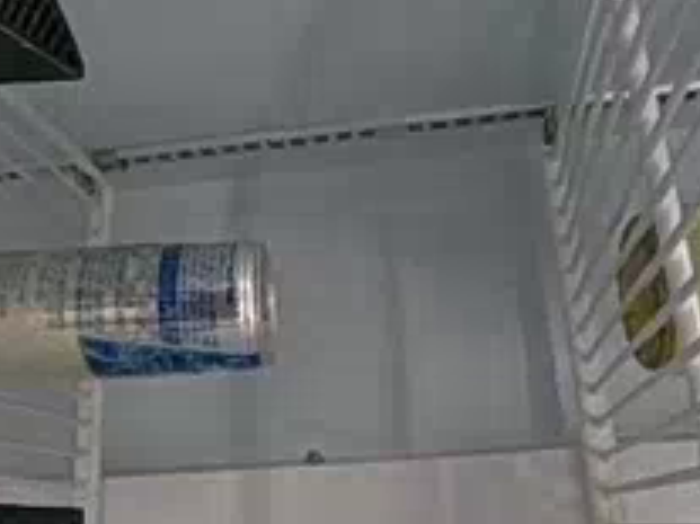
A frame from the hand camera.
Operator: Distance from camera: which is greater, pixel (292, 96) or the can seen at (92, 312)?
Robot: pixel (292, 96)
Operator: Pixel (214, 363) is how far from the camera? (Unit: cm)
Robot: 28.1 centimeters
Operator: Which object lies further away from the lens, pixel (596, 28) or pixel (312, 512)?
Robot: pixel (312, 512)
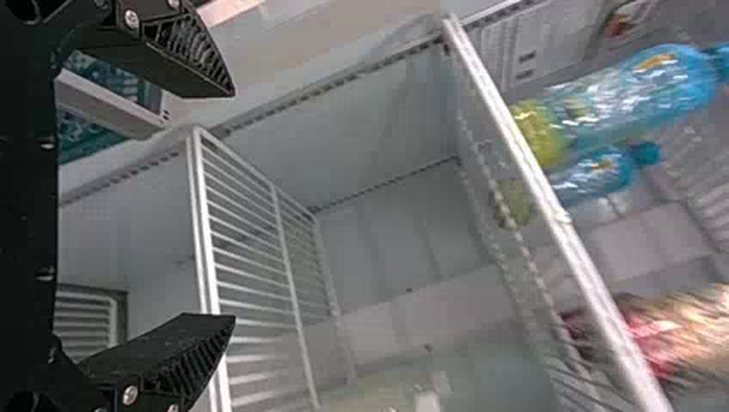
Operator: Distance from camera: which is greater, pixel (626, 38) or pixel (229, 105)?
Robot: pixel (626, 38)
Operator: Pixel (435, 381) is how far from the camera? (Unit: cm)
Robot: 42.8 centimeters
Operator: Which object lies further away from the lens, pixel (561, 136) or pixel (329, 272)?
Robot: pixel (329, 272)
